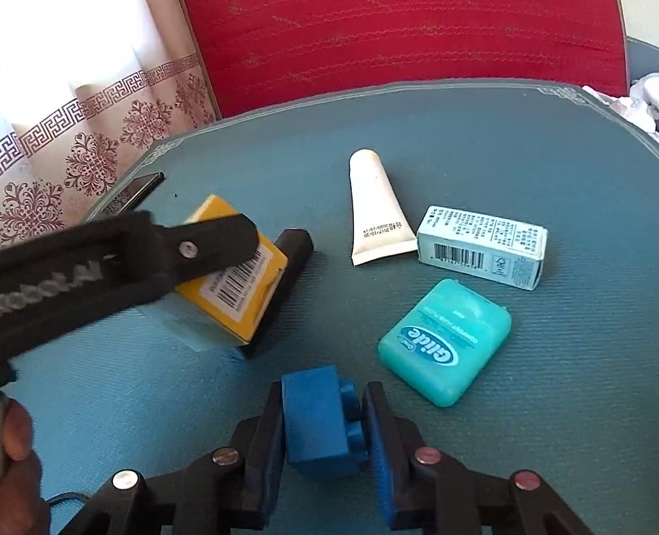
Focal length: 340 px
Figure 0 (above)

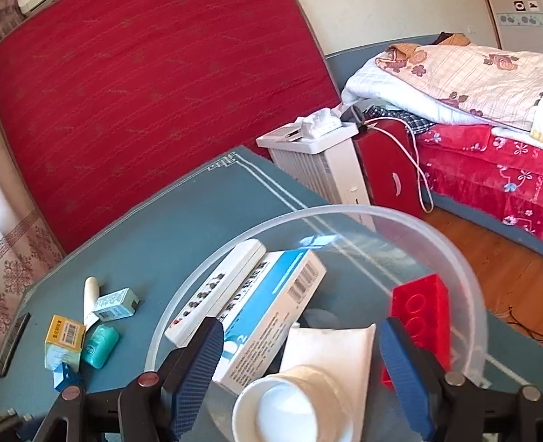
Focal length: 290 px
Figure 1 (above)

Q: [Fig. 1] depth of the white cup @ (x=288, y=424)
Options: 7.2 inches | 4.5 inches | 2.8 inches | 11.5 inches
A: 4.5 inches
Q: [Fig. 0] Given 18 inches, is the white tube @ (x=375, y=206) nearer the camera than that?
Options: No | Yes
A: Yes
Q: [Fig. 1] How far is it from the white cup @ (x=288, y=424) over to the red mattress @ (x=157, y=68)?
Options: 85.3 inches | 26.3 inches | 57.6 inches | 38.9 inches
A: 57.6 inches
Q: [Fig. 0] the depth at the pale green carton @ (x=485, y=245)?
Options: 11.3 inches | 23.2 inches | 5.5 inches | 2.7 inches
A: 5.5 inches
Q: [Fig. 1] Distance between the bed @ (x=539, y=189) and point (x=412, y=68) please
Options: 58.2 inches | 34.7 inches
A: 34.7 inches
